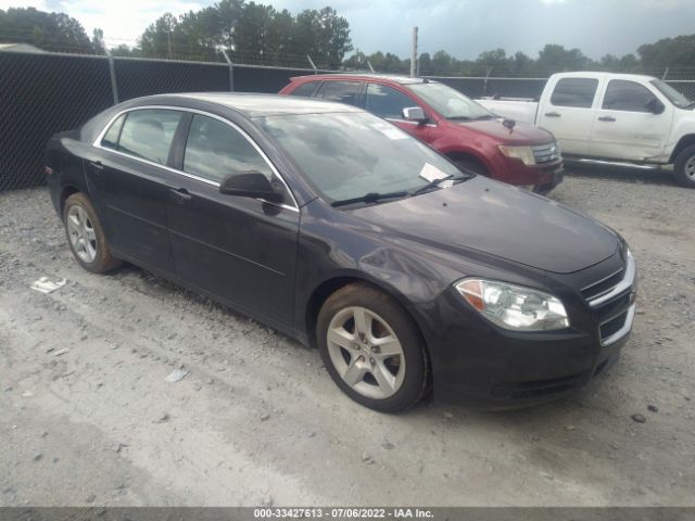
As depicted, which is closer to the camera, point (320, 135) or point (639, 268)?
point (320, 135)

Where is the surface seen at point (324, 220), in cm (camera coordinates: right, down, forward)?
(-13, -22, 301)

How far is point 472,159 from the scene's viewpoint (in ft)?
22.3

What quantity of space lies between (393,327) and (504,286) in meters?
0.59

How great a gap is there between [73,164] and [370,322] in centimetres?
320

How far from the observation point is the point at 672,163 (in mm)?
9086

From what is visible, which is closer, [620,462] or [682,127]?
[620,462]

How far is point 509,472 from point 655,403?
44.7 inches

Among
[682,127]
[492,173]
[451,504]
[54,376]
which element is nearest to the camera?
[451,504]

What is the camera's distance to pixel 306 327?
3211 mm

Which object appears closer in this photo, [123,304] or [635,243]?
[123,304]

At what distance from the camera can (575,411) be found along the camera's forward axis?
3.02m

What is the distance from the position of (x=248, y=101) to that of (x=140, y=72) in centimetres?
603

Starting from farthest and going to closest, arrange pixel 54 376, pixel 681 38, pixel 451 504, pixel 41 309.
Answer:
1. pixel 681 38
2. pixel 41 309
3. pixel 54 376
4. pixel 451 504

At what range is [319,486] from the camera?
2.48 m

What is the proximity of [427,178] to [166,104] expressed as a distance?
2.03 metres

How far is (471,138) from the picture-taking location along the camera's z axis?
6691 millimetres

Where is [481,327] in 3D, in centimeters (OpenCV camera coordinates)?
(63, 32, 253)

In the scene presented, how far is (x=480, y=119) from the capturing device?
7.29 metres

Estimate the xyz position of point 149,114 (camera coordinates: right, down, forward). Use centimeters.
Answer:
(-153, -113, 416)

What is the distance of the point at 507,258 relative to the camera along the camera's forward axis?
2.68 meters

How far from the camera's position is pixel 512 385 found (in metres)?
2.60

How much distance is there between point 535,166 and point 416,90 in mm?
1909
